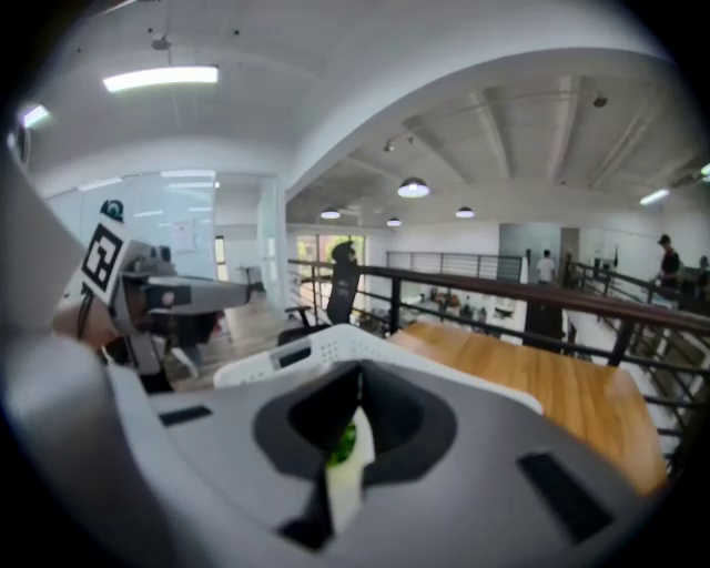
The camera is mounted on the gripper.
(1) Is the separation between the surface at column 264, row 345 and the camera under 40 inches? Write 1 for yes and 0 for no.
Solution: 0
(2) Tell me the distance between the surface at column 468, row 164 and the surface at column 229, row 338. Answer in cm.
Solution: 673.6 centimeters
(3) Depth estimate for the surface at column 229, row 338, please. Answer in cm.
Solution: 204.6 centimeters
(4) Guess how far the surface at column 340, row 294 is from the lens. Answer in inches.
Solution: 46.1 inches
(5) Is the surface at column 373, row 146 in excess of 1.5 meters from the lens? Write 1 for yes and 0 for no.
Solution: 1
